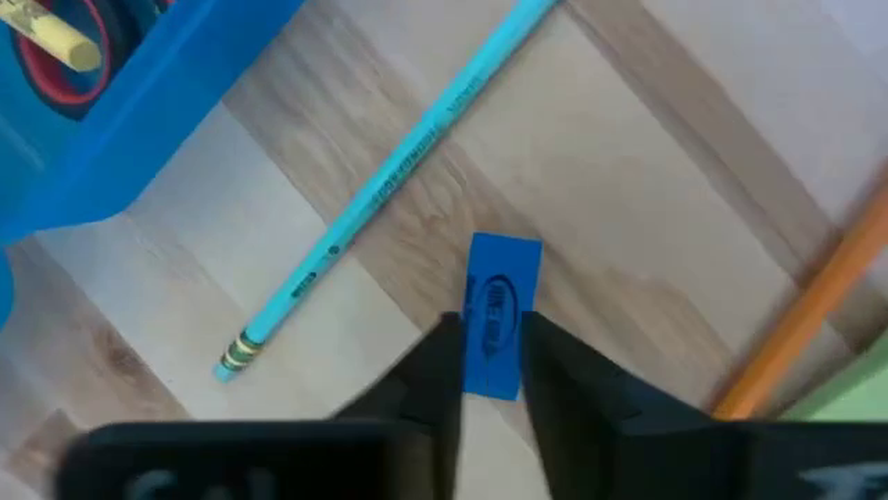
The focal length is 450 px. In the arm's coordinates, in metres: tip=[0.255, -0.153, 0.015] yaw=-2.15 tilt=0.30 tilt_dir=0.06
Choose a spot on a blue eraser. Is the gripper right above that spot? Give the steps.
Blue eraser: at (496, 315)
Where the gripper would land: (495, 316)
Gap right in the picture ≈ 0.000 m
Gap up in the picture ≈ 0.000 m
Picture right, in the arm's axes = (cos(yaw), sin(yaw)) = (cos(-2.15), sin(-2.15)) = (-0.547, -0.837)
Picture up, in the arm's axes = (-sin(yaw), cos(yaw)) = (0.837, -0.547)
Move = gap right × picture right + gap up × picture up = 0.000 × (-0.547, -0.837) + 0.000 × (0.837, -0.547) = (0.000, 0.000) m
New position = tip + move = (0.255, -0.153) + (0.000, 0.000) = (0.255, -0.153) m
Length of the move = √(0.000² + 0.000²) = 0.000 m
Lined up (within 0.02 m)? 0.000 < 0.02, so yes
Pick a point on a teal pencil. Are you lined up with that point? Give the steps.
Teal pencil: at (389, 186)
Where the gripper would land: (495, 316)
Gap right in the picture ≈ -0.032 m
Gap up in the picture ≈ 0.036 m
Picture right, in the arm's axes = (cos(yaw), sin(yaw)) = (cos(-2.15), sin(-2.15)) = (-0.547, -0.837)
Picture up, in the arm's axes = (-sin(yaw), cos(yaw)) = (0.837, -0.547)
Move = gap right × picture right + gap up × picture up = -0.032 × (-0.547, -0.837) + 0.036 × (0.837, -0.547) = (0.048, 0.007) m
New position = tip + move = (0.255, -0.153) + (0.048, 0.007) = (0.303, -0.146) m
Length of the move = √(0.048² + 0.007²) = 0.049 m
Lined up (within 0.02 m)? 0.049 ≥ 0.02, so no
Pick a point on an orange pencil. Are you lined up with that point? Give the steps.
Orange pencil: at (815, 304)
Where the gripper would land: (495, 316)
Gap right in the picture ≈ 0.084 m
Gap up in the picture ≈ 0.005 m
Picture right, in the arm's axes = (cos(yaw), sin(yaw)) = (cos(-2.15), sin(-2.15)) = (-0.547, -0.837)
Picture up, in the arm's axes = (-sin(yaw), cos(yaw)) = (0.837, -0.547)
Move = gap right × picture right + gap up × picture up = 0.084 × (-0.547, -0.837) + 0.005 × (0.837, -0.547) = (-0.042, -0.073) m
New position = tip + move = (0.255, -0.153) + (-0.042, -0.073) = (0.213, -0.226) m
Length of the move = √((-0.042)² + (-0.073)²) = 0.084 m
Lined up (within 0.02 m)? 0.084 ≥ 0.02, so no
